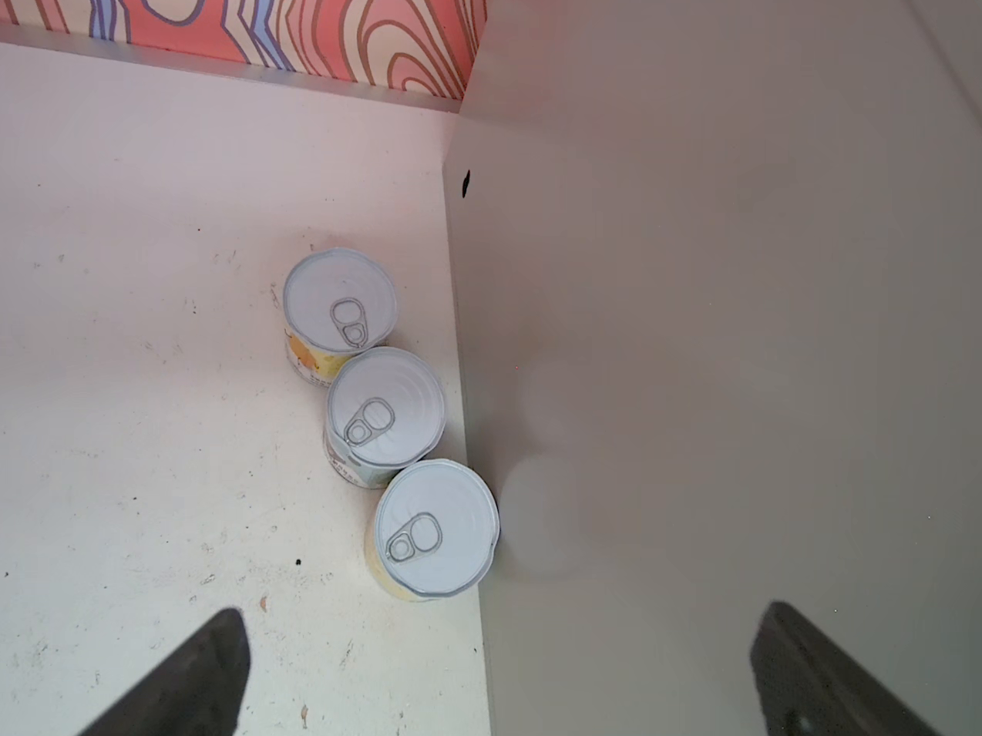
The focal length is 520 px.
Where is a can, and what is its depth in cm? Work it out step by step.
Pixel: (336, 288)
Edge pixels: (296, 265), (363, 350)
Apparent size = √((363 − 296)² + (350 − 265)²) = 108 px
Actual size ≈ 7.1 cm
Distance = focal length × actual size / apparent size = 520 × 7.1 / 108 = 34.2 cm
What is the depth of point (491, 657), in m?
0.330
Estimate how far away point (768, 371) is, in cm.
13.3
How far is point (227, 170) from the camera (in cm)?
42.5
